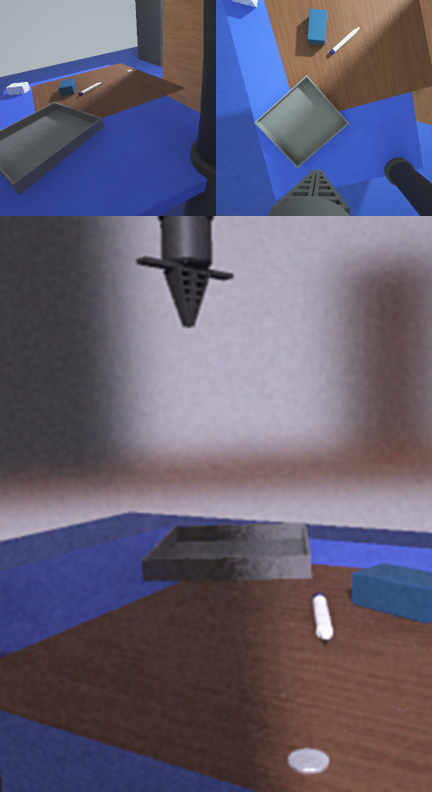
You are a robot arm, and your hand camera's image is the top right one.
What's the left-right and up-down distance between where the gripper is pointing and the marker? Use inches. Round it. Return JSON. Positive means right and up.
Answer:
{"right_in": 3, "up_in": 10}
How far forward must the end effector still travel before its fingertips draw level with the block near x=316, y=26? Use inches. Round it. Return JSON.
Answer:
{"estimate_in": 10}
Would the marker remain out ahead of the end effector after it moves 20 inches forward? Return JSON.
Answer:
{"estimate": false}
